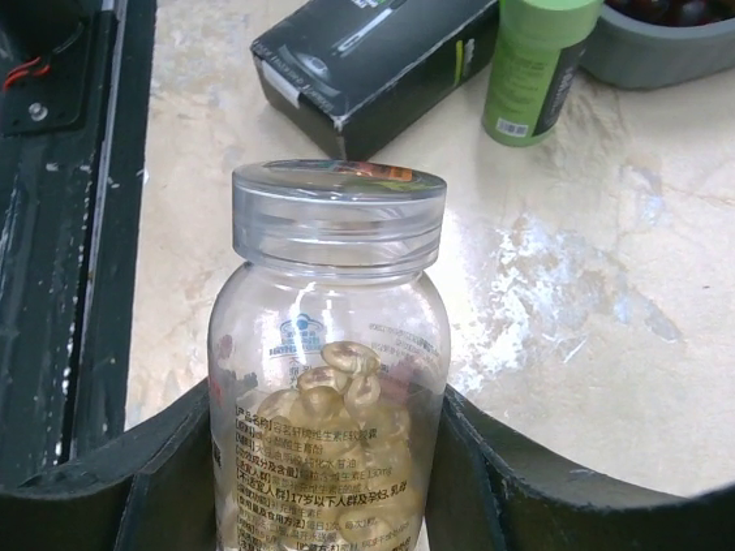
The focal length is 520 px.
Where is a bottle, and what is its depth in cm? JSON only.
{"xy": [331, 338], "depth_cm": 8.8}
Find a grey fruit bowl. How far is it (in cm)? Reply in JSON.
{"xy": [632, 55], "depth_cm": 31.1}
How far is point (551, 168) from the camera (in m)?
0.34
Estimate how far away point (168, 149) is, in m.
0.39
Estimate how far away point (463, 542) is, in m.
0.09
